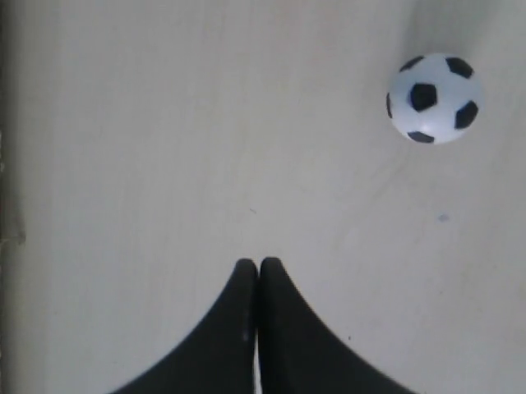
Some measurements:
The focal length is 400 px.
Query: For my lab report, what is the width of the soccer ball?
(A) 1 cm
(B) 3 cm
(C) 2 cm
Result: B
